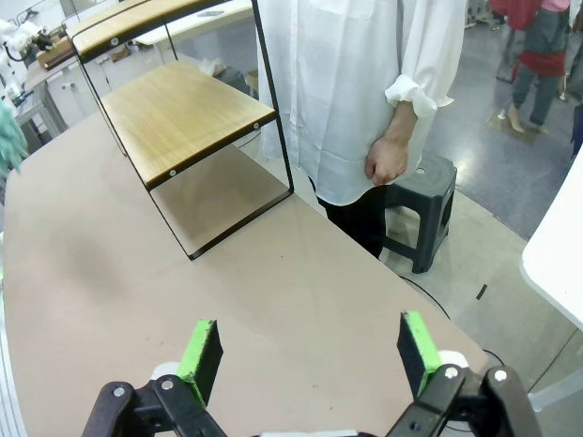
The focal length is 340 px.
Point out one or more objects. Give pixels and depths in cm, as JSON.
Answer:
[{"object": "shelf", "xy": [177, 110], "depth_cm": 50.6}, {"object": "dark stool", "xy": [431, 194], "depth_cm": 109.9}]

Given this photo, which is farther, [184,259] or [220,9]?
[220,9]

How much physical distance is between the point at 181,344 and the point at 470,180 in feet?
5.50

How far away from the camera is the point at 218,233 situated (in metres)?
0.54

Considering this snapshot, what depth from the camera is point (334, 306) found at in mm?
426

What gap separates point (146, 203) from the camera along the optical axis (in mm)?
611

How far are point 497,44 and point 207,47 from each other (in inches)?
133.54

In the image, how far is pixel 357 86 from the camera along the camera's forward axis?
1.881ft

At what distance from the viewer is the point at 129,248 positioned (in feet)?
1.78

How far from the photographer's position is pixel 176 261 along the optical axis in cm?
51.0

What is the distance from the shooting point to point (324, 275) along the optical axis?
0.46 m

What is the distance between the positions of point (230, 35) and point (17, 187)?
389.3 cm

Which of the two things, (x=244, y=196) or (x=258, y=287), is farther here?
(x=244, y=196)

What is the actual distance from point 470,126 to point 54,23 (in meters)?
6.13

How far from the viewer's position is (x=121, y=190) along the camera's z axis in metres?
0.65

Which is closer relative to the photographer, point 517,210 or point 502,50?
point 517,210

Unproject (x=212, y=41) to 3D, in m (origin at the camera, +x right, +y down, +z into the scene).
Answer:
(-1.011, -2.268, 3.854)

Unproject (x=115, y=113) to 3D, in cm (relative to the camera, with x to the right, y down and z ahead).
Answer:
(-32.7, -19.8, 55.3)
